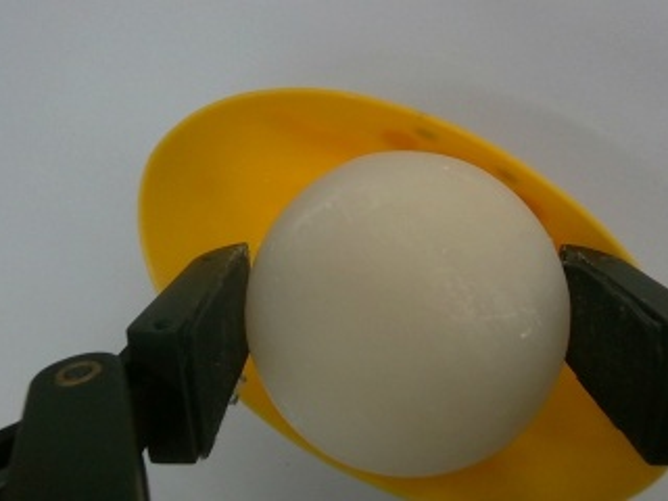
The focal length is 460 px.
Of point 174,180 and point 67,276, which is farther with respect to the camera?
point 67,276

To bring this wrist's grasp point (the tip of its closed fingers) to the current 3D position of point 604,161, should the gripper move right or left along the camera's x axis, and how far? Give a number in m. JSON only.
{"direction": "right", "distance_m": 0.068}

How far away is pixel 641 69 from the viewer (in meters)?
0.136

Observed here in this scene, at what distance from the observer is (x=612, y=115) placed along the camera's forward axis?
13.7cm

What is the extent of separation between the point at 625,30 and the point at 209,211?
141 millimetres

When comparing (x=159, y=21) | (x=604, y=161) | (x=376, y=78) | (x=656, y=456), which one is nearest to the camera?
(x=656, y=456)

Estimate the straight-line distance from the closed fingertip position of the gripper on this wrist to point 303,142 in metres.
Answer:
0.043

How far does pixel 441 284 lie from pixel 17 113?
0.652 feet

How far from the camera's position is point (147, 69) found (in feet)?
0.596

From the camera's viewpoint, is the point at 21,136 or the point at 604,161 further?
the point at 21,136

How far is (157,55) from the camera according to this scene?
18.1 centimetres

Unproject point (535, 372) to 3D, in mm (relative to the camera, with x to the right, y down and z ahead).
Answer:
(37, 23, 81)

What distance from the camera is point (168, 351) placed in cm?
6.7

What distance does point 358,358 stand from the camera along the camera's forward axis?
8.5 cm

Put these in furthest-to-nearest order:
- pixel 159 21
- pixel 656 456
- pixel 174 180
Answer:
pixel 159 21, pixel 174 180, pixel 656 456

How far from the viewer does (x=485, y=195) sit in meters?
0.081

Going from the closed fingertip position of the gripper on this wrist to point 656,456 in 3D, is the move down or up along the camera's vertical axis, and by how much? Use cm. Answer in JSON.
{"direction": "down", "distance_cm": 2.5}

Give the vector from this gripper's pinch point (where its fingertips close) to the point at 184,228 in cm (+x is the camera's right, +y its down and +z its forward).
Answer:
(-5.5, -1.2, 0.7)

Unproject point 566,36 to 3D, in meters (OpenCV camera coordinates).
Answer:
(0.076, -0.070, 0.143)

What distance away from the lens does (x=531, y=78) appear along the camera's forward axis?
0.144m

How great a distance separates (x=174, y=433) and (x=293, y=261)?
0.035 metres

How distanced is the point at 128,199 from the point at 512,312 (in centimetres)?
15.2

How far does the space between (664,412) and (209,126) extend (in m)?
0.108

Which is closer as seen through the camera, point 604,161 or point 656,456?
point 656,456

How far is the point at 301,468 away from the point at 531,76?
15.1 cm

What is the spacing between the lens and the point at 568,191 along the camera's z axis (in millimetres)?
139

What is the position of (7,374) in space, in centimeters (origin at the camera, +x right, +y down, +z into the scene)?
(-12.8, 4.9, 18.6)
